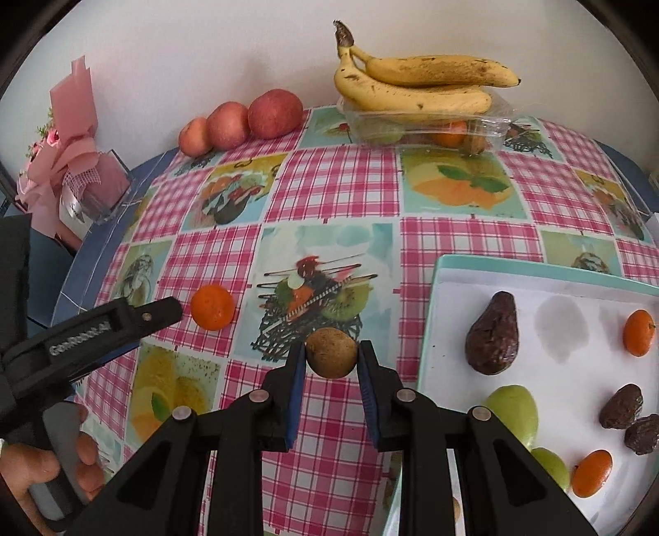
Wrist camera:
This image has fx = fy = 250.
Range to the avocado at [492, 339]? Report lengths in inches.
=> 4.4
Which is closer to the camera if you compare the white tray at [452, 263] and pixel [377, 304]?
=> white tray at [452, 263]
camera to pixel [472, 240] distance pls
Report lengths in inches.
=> 6.5
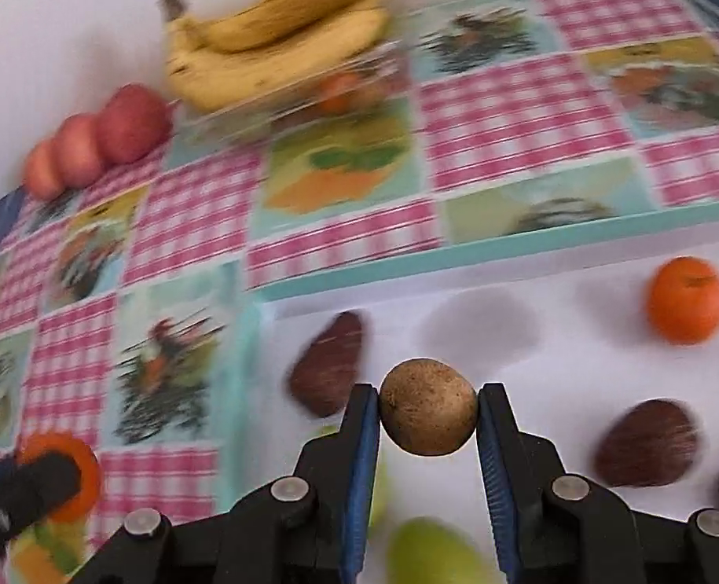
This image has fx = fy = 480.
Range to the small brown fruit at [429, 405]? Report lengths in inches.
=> 4.1
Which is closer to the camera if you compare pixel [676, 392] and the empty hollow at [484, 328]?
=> pixel [676, 392]
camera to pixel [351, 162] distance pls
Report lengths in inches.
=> 12.0
